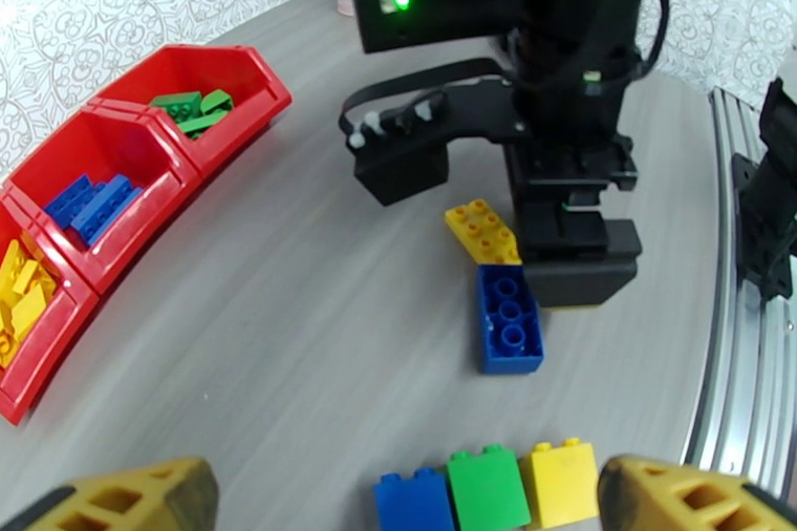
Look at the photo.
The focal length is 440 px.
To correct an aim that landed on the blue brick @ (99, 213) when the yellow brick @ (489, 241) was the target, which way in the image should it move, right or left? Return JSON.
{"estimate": "right"}
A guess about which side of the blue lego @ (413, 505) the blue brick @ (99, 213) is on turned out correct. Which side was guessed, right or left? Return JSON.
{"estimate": "left"}
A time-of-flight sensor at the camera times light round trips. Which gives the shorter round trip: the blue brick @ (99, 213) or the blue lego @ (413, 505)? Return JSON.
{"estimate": "the blue lego"}
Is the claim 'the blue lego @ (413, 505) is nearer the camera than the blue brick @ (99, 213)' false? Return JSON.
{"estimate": "no"}
